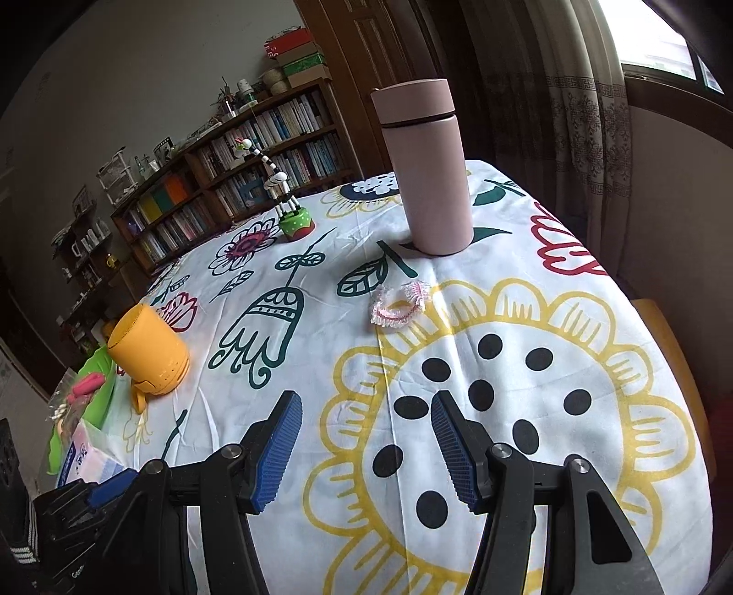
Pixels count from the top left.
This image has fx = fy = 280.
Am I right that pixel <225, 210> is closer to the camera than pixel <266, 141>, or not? no
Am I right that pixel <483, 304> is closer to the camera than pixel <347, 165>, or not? yes
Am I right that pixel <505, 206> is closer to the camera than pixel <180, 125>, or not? yes
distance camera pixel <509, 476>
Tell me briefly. Judging by eye, pixel <509, 476> is 6.2 cm from the camera.
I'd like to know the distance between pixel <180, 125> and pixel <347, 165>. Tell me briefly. Straight-line distance, pixel <180, 125> to pixel <347, 165>: 108.9 cm.
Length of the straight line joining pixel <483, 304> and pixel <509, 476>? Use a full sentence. A string stretched from pixel <483, 304> to pixel <509, 476> would measure 15.3 cm.
